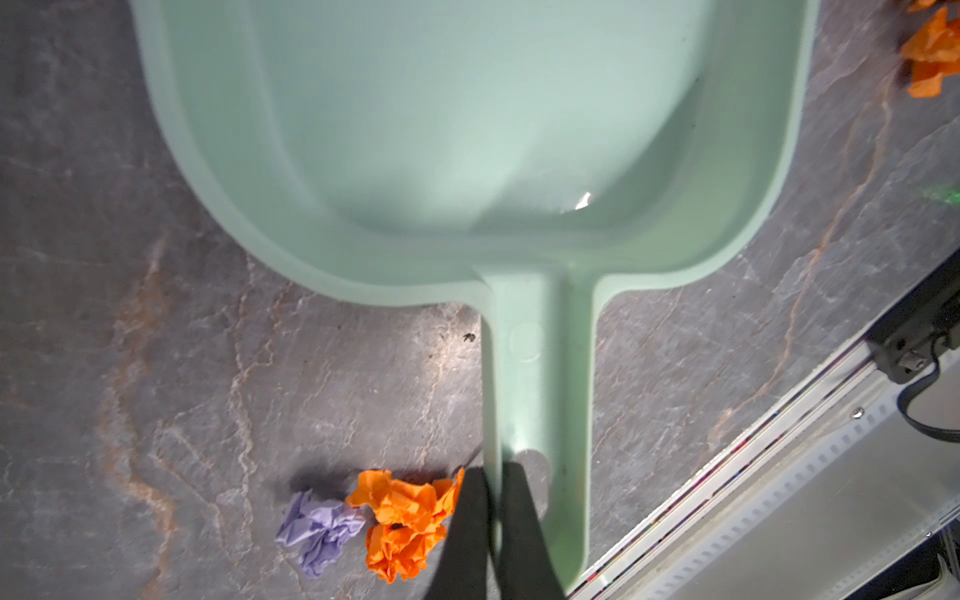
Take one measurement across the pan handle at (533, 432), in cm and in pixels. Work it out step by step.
True size: about 2.7 cm
Endpoints: (484, 432), (590, 432)
Size in pixels = 590 - 484 = 106 px
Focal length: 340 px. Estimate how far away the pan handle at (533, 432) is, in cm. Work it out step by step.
Depth = focal length * true size / size in pixels = 340 * 2.7 / 106 = 8.7 cm
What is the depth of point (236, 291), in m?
0.106
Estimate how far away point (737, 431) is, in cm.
22.0
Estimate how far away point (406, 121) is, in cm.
9.3
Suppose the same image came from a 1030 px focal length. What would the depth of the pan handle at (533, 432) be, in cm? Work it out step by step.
Depth = focal length * true size / size in pixels = 1030 * 2.7 / 106 = 26.2 cm
